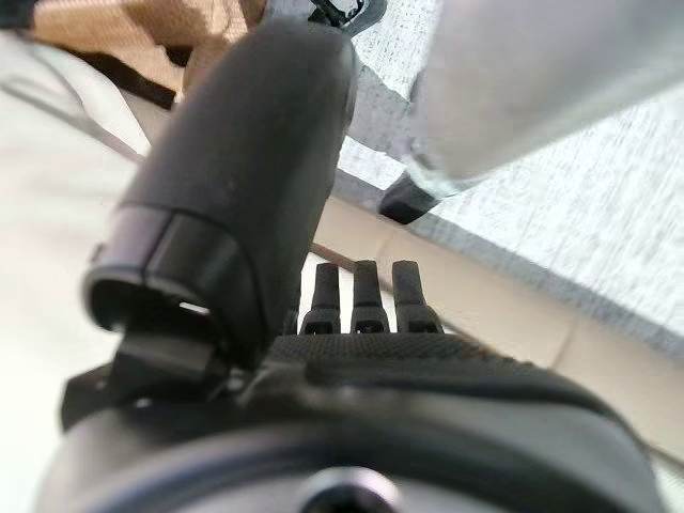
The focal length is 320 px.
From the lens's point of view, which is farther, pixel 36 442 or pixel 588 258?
pixel 588 258

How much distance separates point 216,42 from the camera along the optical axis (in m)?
0.540

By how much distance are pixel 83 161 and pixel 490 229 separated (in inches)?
22.65

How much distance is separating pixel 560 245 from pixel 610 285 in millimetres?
112

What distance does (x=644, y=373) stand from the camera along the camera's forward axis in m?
0.372

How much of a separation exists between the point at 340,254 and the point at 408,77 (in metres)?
0.372

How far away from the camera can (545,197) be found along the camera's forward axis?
0.527 metres

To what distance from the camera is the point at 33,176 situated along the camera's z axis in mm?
306

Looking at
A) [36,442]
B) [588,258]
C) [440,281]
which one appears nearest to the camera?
[36,442]

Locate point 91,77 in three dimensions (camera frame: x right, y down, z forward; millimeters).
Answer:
(-286, -224, 412)

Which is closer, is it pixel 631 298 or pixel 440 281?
pixel 440 281

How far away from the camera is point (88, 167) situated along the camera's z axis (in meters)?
0.329

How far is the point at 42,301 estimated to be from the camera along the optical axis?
0.855 ft

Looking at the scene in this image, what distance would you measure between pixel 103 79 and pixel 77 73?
0.028 m

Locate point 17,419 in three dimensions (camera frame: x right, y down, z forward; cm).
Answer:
(-21.6, 11.9, 23.1)

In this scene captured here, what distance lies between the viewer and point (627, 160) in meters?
0.498

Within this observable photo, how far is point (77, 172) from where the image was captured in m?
0.321

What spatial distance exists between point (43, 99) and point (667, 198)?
86.4 centimetres

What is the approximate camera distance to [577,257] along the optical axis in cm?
53.7

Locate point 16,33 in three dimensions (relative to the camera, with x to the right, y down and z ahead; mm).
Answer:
(-393, -289, 416)

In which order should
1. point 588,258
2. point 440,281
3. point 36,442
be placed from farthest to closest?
1. point 588,258
2. point 440,281
3. point 36,442

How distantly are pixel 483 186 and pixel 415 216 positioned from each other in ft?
0.383
